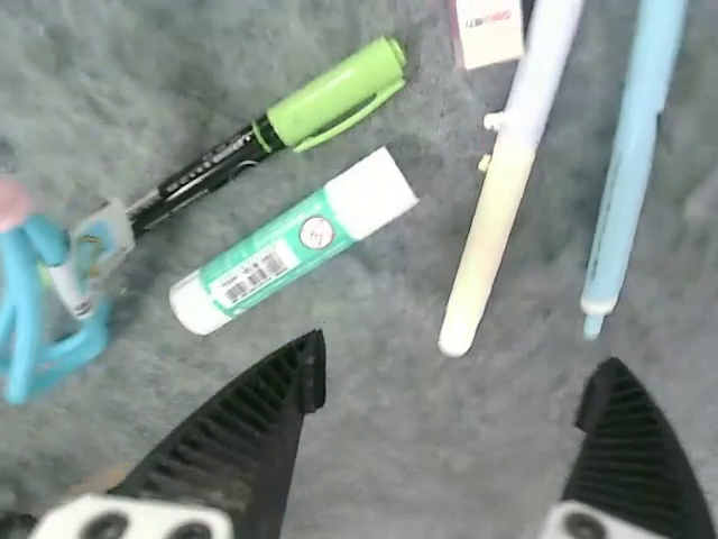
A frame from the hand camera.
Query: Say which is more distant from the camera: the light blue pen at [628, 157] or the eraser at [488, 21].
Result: Of the light blue pen at [628, 157] and the eraser at [488, 21], the one with the larger depth is the light blue pen.
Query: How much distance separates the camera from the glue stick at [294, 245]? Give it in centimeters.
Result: The camera sees the glue stick at [294, 245] at a depth of 15.1 cm.
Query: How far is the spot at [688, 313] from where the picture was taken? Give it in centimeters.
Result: Seen from the camera, the spot at [688, 313] lies at a depth of 17.8 cm.
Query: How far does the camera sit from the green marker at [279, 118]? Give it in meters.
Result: The green marker at [279, 118] sits 0.146 m from the camera.
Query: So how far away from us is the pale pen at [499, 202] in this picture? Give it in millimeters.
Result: The range from the camera to the pale pen at [499, 202] is 159 mm.
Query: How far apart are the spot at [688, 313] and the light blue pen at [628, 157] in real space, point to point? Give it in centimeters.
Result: The vector from the spot at [688, 313] to the light blue pen at [628, 157] has a length of 6.3 cm.
